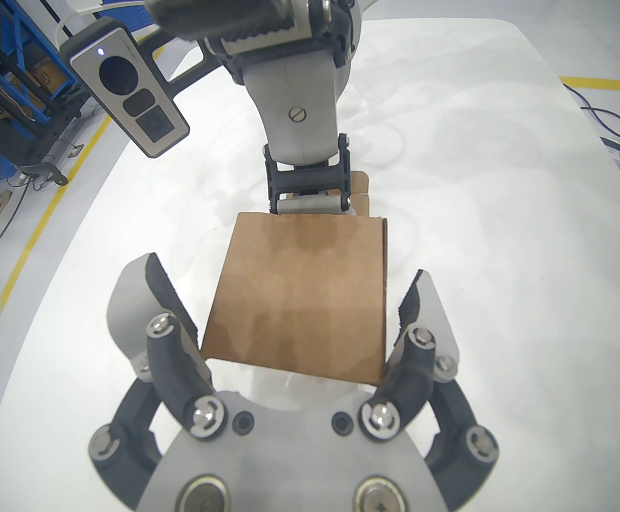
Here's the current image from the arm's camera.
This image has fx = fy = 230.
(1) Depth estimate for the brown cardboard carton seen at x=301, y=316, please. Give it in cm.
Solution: 10.1 centimetres
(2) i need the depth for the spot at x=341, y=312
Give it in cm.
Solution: 10.0 centimetres
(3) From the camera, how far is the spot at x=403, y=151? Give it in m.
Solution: 0.240 metres
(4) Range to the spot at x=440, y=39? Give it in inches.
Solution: 12.7 inches
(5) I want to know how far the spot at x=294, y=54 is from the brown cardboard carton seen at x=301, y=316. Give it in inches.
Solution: 4.0 inches
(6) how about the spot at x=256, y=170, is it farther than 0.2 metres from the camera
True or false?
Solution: True
